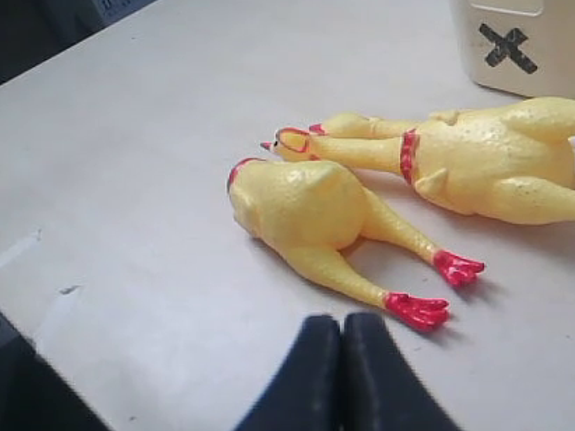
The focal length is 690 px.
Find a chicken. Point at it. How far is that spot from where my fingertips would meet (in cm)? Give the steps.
Where the fingertips would meet: pixel (338, 361), depth ≈ 12.0 cm
Chicken: pixel (308, 209), depth ≈ 50.3 cm
Ahead = object depth − fingertip depth = 50.3 − 12.0 = 38.3 cm
Right of the fingertips ≈ -2.4 cm
Down from the fingertips ≈ -1.0 cm
Total distance = √(ahead² + right² + down²) = √(38.3² + (-2.4)² + (-1.0)²) = 38.4 cm
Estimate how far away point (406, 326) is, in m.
0.473
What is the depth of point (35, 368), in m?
0.528
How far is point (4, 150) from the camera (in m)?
0.813
